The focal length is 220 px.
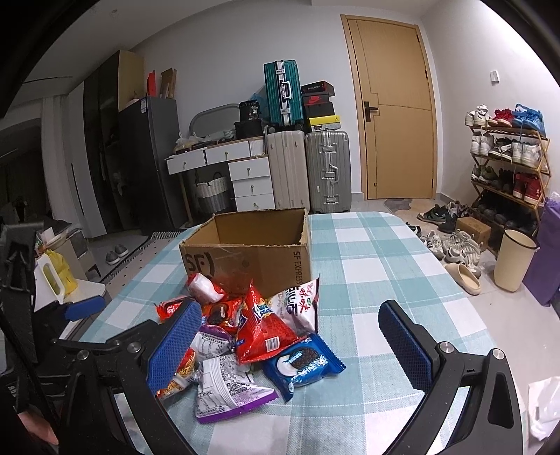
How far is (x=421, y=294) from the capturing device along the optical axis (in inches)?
11.65

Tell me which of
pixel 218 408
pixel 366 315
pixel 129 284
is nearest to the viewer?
pixel 218 408

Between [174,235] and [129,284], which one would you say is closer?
[129,284]

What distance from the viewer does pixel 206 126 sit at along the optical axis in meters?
1.921

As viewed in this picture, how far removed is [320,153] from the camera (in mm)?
1588

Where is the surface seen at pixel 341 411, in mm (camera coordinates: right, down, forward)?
(52, 172, 164)

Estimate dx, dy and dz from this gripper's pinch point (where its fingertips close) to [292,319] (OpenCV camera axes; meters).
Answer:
(0.002, 0.056, 0.120)

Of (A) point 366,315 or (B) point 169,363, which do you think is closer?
(B) point 169,363

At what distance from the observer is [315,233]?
546 mm

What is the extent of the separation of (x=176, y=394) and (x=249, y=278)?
0.642 feet

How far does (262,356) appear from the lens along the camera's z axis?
0.632 feet

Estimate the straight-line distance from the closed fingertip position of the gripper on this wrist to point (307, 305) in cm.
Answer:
13.3

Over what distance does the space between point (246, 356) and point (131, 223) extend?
2.730 metres

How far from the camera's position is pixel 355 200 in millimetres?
2219

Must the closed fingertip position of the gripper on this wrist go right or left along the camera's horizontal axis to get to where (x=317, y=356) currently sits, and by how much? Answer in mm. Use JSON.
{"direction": "right", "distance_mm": 29}

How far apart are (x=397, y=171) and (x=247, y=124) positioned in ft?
5.325

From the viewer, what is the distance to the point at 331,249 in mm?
463

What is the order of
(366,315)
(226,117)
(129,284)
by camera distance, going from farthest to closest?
(226,117), (129,284), (366,315)

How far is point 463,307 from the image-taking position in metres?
0.247

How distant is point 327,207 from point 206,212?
1132mm

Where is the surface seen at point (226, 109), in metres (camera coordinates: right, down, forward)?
(-0.648, -1.362, 1.832)

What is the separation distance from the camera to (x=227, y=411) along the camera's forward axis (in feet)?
0.496

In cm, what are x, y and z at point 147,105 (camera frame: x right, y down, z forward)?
(-136.0, -131.0, 139.8)

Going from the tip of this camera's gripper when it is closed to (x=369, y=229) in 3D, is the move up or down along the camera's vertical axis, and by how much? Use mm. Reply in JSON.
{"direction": "up", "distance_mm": 72}

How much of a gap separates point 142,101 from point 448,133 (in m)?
3.171

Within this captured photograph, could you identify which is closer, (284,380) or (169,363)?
(169,363)

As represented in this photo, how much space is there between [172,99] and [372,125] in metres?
2.207
